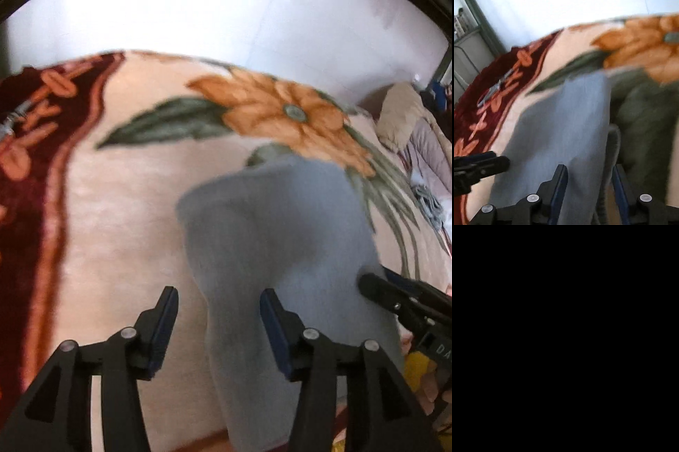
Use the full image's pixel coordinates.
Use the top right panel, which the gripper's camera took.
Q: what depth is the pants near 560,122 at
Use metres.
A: I'd estimate 0.165 m.
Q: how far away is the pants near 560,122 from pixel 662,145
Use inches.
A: Around 4.5 in.
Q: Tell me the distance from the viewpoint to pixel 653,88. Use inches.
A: The camera is 8.4 in from pixel 653,88.
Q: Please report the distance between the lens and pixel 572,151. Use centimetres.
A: I'd say 13.2 cm.
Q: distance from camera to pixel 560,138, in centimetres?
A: About 15.1 cm from the camera.
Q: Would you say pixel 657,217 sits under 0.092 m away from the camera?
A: Yes.
